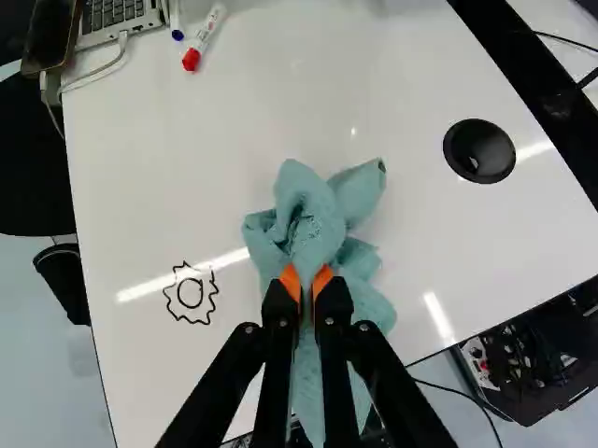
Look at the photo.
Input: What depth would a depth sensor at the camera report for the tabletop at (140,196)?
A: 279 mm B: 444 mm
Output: A
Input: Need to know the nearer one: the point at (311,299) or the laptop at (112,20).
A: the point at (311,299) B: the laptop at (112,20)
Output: A
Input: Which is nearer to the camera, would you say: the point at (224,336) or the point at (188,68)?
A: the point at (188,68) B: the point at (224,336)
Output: B
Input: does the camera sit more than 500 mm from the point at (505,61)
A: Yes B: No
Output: B
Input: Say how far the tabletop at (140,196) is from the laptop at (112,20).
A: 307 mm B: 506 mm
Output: A
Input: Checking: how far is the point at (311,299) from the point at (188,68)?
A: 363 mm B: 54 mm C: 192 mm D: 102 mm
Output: A
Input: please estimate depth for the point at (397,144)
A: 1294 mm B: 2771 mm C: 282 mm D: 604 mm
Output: C
